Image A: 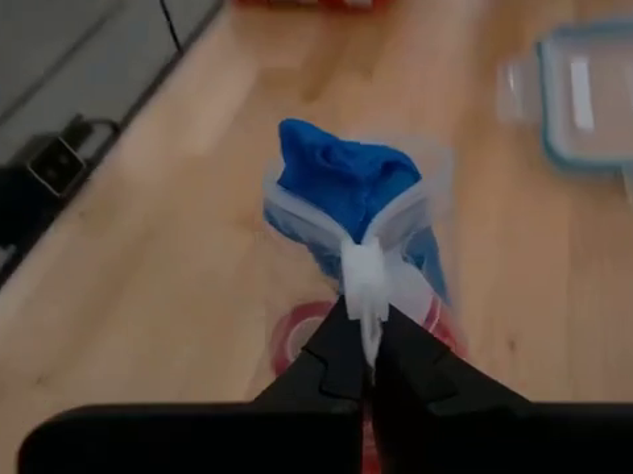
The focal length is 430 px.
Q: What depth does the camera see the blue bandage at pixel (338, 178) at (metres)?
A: 0.115 m
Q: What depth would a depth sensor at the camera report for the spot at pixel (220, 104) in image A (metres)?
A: 0.443 m
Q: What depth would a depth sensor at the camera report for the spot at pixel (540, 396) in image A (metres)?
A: 0.220 m
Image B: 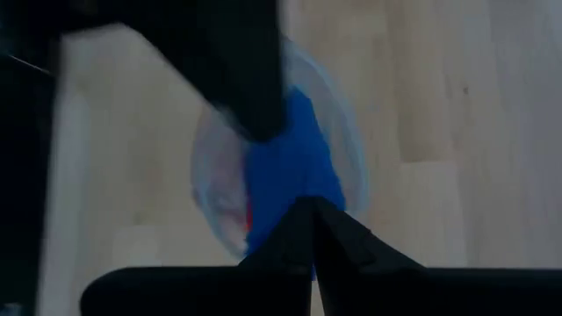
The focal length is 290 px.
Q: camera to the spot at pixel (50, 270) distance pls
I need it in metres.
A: 0.262 m
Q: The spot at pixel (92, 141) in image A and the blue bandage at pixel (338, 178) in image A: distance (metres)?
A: 0.403 m
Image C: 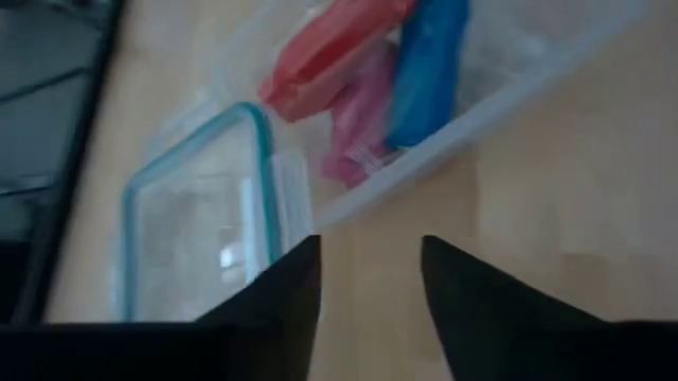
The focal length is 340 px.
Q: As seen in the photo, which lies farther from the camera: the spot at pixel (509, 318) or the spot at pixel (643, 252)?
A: The spot at pixel (643, 252)
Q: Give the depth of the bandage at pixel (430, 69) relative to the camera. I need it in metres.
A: 0.219 m
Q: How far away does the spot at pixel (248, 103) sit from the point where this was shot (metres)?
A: 0.342 m
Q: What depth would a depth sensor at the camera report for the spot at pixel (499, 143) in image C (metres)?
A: 0.241 m
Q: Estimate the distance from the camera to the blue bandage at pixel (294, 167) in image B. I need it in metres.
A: 0.111 m
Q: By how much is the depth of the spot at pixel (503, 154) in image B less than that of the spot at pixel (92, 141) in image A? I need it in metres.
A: 0.211 m
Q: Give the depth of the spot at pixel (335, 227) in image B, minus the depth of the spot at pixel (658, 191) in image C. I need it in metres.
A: -0.120 m
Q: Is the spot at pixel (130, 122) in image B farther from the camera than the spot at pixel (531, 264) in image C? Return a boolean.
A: True
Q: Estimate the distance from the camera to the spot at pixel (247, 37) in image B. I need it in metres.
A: 0.068 m
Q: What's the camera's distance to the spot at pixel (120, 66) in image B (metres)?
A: 0.288 m
